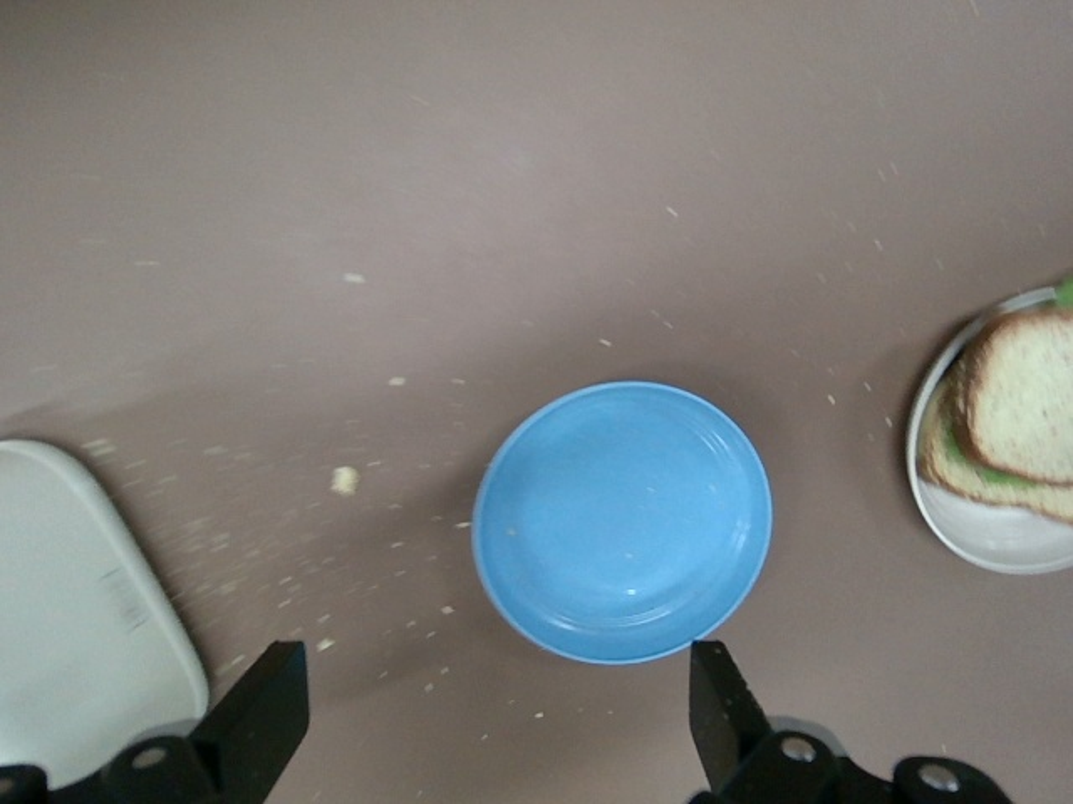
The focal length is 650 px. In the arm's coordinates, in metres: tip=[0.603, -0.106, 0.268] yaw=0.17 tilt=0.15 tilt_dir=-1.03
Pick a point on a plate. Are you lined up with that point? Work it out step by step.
Plate: at (624, 511)
Where the gripper would land: (502, 410)
Error right in the image ≈ 0.081 m
Error up in the image ≈ -0.073 m
Image right, in the arm's axes = (cos(yaw), sin(yaw)) = (cos(0.17), sin(0.17)) = (0.986, 0.169)
Image up, in the arm's axes = (-sin(yaw), cos(yaw)) = (-0.169, 0.986)
Move = error right × image right + error up × image up = 0.081 × (0.986, 0.169) + (-0.073) × (-0.169, 0.986) = (0.092, -0.058) m
New position = tip + move = (0.603, -0.106) + (0.092, -0.058) = (0.695, -0.164) m
Length of the move = √(0.092² + (-0.058)²) = 0.109 m
Lined up (within 0.02 m)? 0.109 ≥ 0.02, so no
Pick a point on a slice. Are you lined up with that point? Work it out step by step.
Slice: at (1015, 372)
Where the gripper would land: (502, 410)
Error right in the image ≈ 0.313 m
Error up in the image ≈ 0.025 m
Image right, in the arm's axes = (cos(yaw), sin(yaw)) = (cos(0.17), sin(0.17)) = (0.986, 0.169)
Image up, in the arm's axes = (-sin(yaw), cos(yaw)) = (-0.169, 0.986)
Move = error right × image right + error up × image up = 0.313 × (0.986, 0.169) + 0.025 × (-0.169, 0.986) = (0.304, 0.078) m
New position = tip + move = (0.603, -0.106) + (0.304, 0.078) = (0.907, -0.028) m
Length of the move = √(0.304² + 0.078²) = 0.314 m
Lined up (within 0.02 m)? 0.314 ≥ 0.02, so no
